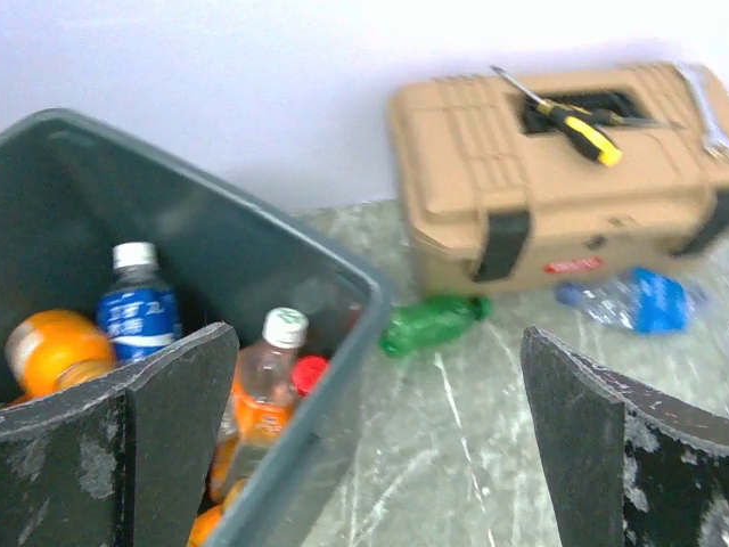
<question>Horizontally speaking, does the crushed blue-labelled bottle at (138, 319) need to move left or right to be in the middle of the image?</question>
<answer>Right</answer>
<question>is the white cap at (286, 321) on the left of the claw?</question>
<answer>Yes</answer>
